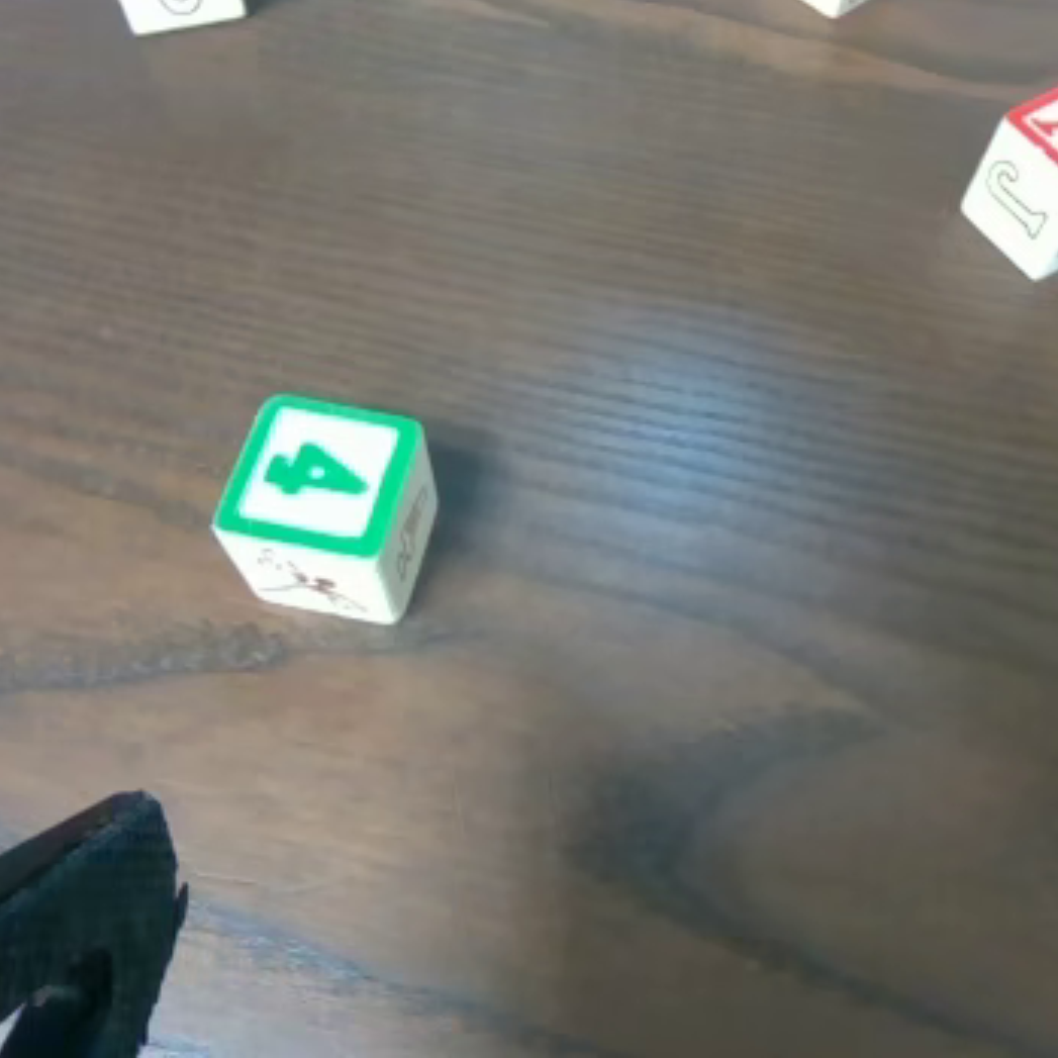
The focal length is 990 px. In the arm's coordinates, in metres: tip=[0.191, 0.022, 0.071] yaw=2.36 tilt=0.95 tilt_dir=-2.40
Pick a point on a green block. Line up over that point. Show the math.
Green block: at (325, 510)
Spot straight below the gripper: (606, 953)
Gap right in the picture ≈ -0.051 m
Gap up in the picture ≈ 0.067 m
Picture right, in the arm's axes = (cos(yaw), sin(yaw)) = (cos(2.36), sin(2.36)) = (-0.710, 0.704)
Picture up, in the arm's axes = (-sin(yaw), cos(yaw)) = (-0.704, -0.710)
Move = gap right × picture right + gap up × picture up = -0.051 × (-0.710, 0.704) + 0.067 × (-0.704, -0.710) = (-0.011, -0.083) m
Goal = tip + move = (0.191, 0.022) + (-0.011, -0.083) = (0.180, -0.061) m
Distance to move = √((-0.011)² + (-0.083)²) = 0.084 m
Already lined up (within 0.02 m)? 0.084 ≥ 0.02, so no
